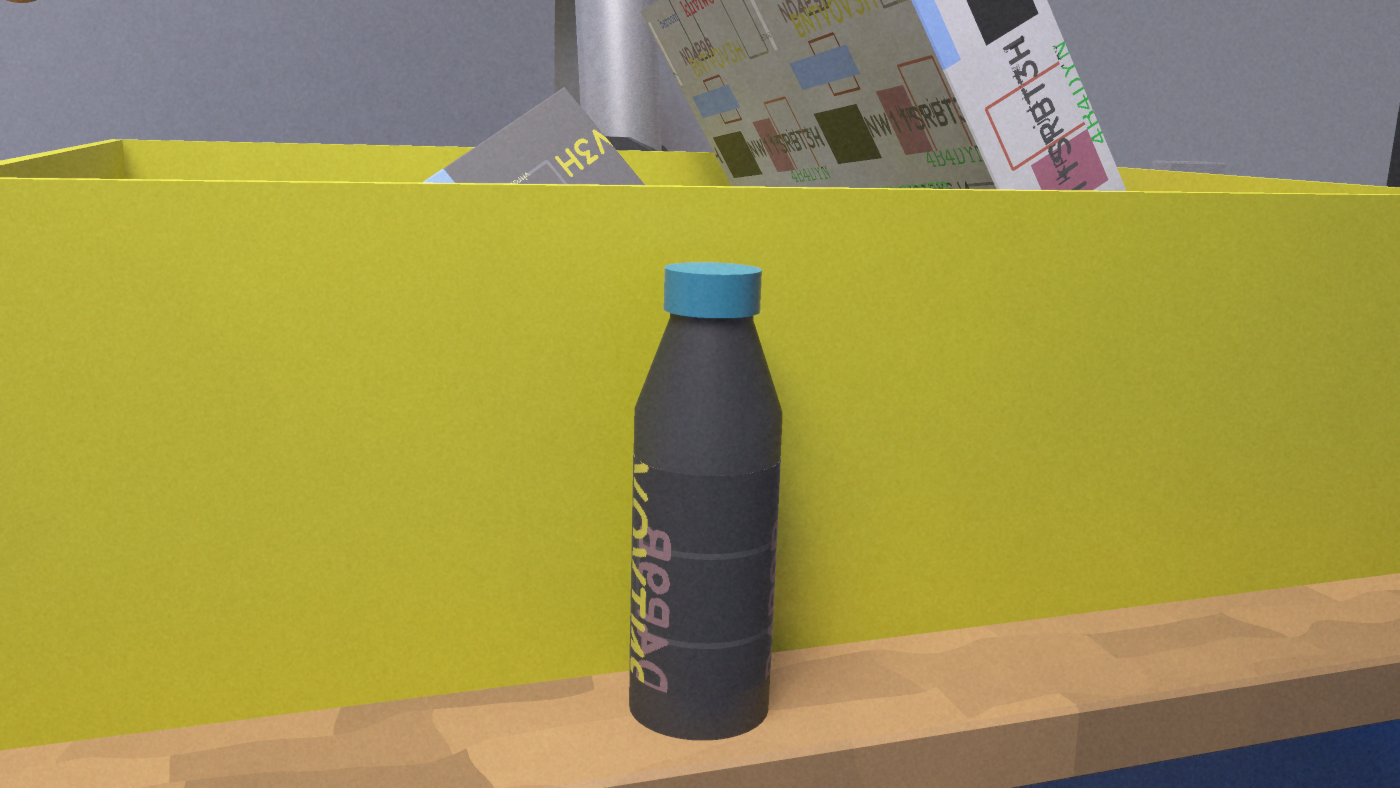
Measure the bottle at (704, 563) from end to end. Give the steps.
True size: about 15.0 cm
Opposite edges: (700, 740), (711, 263)
Size in pixels = sqrt((711 - 700)^2 + (740 - 263)^2) = 477 px
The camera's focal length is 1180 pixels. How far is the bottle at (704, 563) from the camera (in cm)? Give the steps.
Depth = focal length * true size / size in pixels = 1180 * 15.0 / 477 = 37.1 cm
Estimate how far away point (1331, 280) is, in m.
0.483
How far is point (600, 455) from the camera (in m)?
0.396
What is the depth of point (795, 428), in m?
0.418
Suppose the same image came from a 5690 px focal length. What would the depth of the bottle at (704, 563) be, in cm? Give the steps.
Depth = focal length * true size / size in pixels = 5690 * 15.0 / 477 = 178.9 cm
